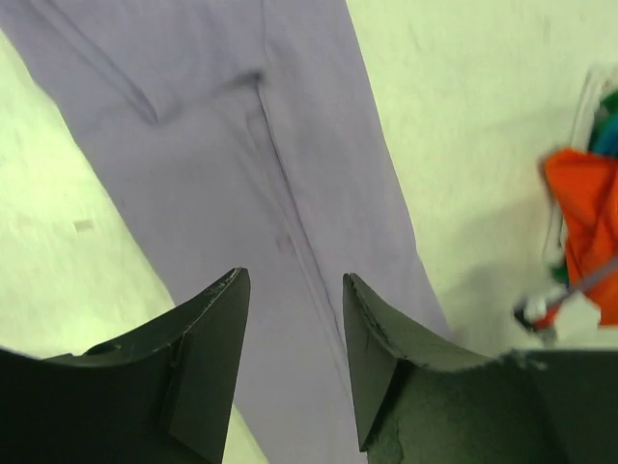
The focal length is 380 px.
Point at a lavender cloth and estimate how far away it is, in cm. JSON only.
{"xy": [222, 118], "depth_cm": 29.8}
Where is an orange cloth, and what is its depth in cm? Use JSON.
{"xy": [582, 179], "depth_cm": 39.4}
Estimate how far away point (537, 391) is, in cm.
3.1
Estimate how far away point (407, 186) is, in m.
0.365
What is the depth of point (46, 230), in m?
0.270
